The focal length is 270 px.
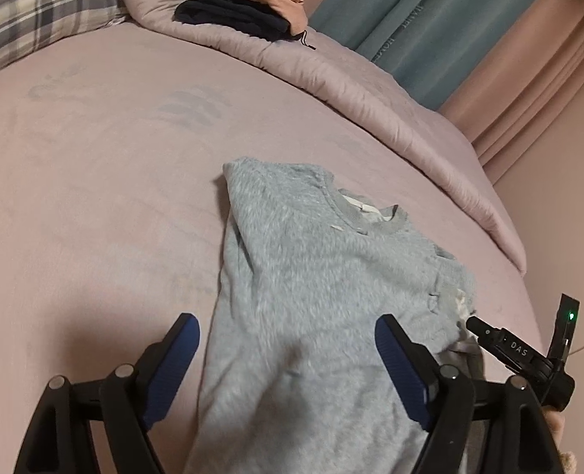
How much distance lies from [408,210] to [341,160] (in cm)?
14.4

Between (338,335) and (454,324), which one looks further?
(454,324)

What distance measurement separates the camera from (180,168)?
23.1cm

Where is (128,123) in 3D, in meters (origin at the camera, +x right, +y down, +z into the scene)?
(-0.178, -0.127, 0.230)

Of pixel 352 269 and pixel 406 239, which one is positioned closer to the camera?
pixel 352 269

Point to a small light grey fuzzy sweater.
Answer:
(323, 293)

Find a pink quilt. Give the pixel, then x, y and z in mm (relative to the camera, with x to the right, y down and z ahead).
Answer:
(333, 64), at (97, -409, 524)

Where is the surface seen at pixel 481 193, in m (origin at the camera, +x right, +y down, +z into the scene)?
(0.574, -0.140, 0.647)

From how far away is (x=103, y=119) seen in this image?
21.5 centimetres

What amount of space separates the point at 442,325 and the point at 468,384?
0.24m

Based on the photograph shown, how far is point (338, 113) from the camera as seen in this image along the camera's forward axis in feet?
1.79

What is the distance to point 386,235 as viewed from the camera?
12.71 inches

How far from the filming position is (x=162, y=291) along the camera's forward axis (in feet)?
0.52

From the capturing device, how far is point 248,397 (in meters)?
0.13

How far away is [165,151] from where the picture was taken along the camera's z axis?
0.23 metres

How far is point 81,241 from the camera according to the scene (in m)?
0.14

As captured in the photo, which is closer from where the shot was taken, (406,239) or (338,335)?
(338,335)

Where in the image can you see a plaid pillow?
[21, 22]

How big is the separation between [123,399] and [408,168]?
2.104 ft

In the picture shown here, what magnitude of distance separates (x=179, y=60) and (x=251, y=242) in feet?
1.35
